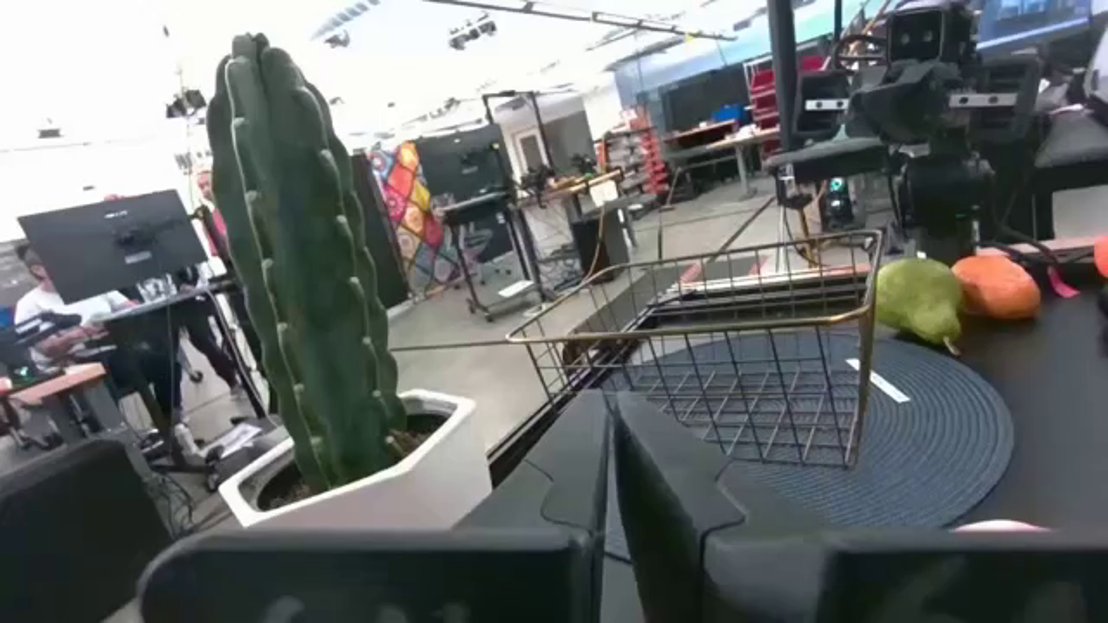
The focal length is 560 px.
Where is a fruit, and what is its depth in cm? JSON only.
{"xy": [918, 282], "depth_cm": 43.9}
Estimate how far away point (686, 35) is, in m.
4.388
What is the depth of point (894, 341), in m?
0.449
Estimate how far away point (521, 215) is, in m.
4.260
